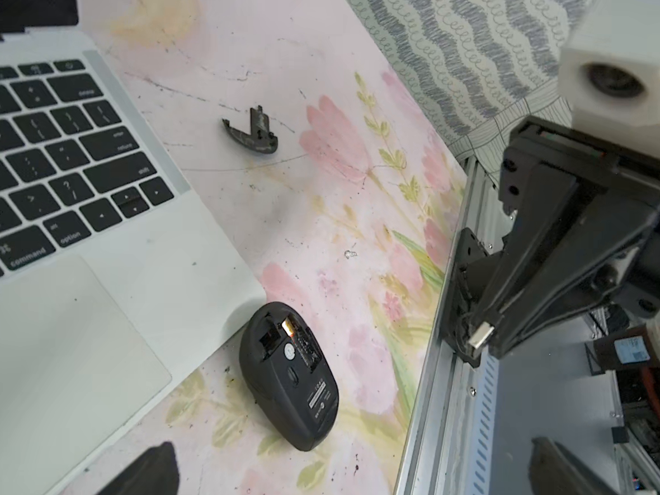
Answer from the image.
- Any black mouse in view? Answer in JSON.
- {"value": true}
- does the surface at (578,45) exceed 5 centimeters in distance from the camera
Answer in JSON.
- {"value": true}
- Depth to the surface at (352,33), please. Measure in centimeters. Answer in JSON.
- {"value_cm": 54.9}
